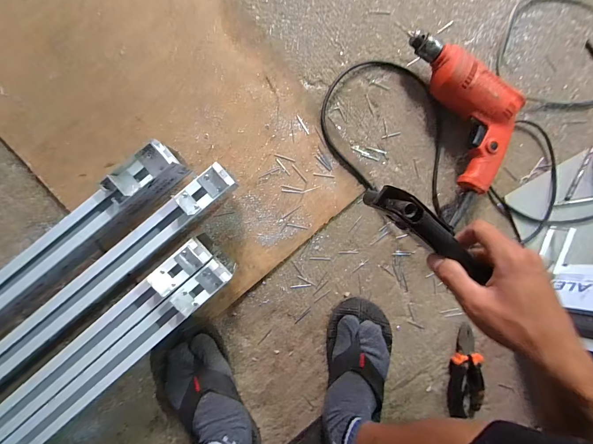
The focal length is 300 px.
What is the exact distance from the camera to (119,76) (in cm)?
43.5

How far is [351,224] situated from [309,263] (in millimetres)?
97

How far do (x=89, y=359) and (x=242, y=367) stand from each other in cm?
22.3

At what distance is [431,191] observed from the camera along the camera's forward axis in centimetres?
51.3

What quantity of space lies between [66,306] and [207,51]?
0.397 meters

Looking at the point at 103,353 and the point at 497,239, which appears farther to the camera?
the point at 103,353

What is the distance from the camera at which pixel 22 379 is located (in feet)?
1.185

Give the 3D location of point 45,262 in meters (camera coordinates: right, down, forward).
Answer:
(-0.300, 0.048, 0.356)

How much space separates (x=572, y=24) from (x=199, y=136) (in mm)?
660

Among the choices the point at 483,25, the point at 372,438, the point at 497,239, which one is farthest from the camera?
the point at 483,25

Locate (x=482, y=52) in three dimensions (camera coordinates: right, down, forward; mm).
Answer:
(314, -287, 503)

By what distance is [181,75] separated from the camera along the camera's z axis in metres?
0.444

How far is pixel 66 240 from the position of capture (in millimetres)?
355

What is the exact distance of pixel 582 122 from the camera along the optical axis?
0.520 meters

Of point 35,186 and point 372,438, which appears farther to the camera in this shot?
point 35,186

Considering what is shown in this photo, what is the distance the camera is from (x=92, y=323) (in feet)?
1.224

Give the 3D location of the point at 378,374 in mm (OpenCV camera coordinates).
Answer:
(133, 246, 480)

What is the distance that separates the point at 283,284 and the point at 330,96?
0.319 metres

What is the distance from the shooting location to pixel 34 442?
366 millimetres

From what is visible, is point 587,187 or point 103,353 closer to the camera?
point 103,353

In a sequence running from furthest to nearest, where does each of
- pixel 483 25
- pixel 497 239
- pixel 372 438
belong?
pixel 483 25, pixel 372 438, pixel 497 239

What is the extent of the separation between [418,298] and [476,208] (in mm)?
190

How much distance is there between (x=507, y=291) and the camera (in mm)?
248
